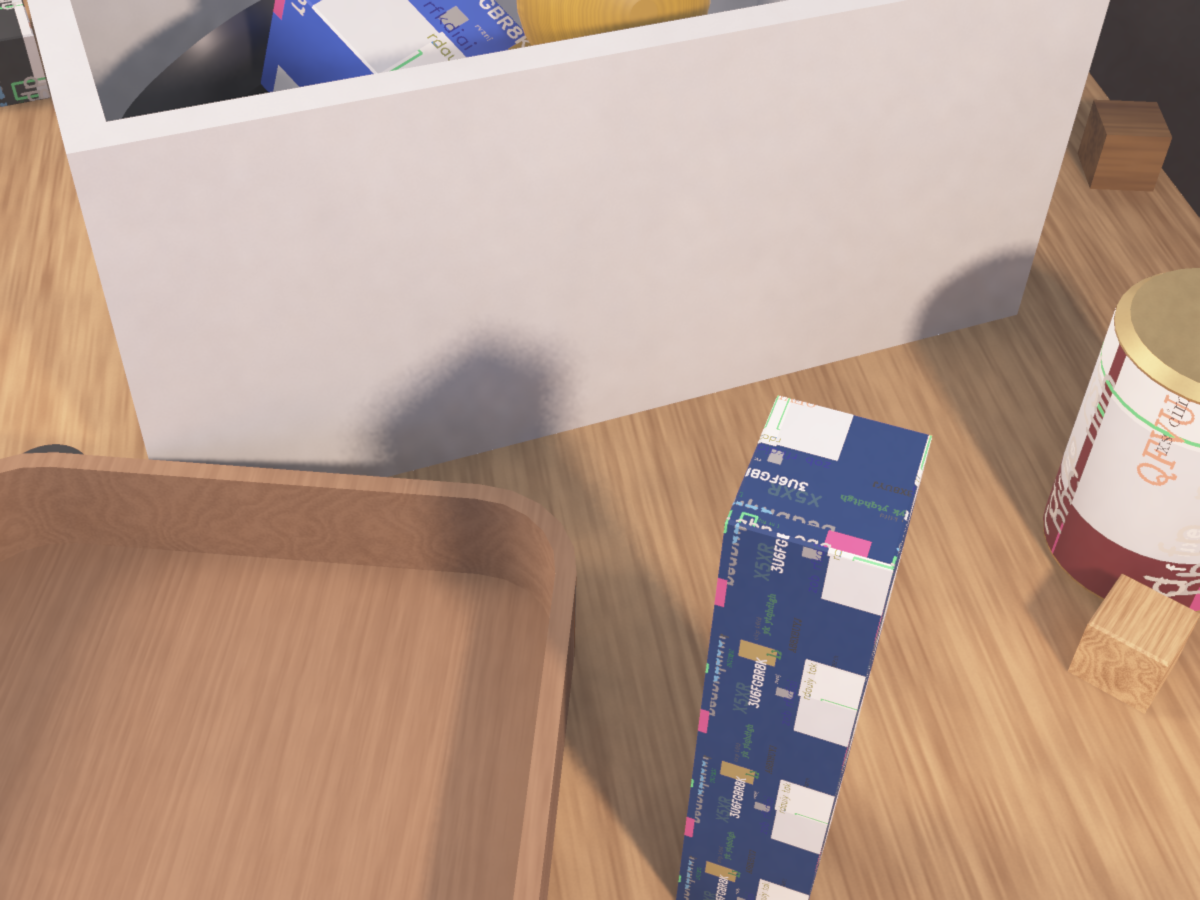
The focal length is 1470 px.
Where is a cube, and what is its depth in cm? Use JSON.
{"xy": [1124, 145], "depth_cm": 72.0}
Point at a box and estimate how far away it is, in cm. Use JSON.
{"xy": [793, 645], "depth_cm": 35.5}
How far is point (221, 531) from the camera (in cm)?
54.1
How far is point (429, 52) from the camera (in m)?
0.563
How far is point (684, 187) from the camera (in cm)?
54.1
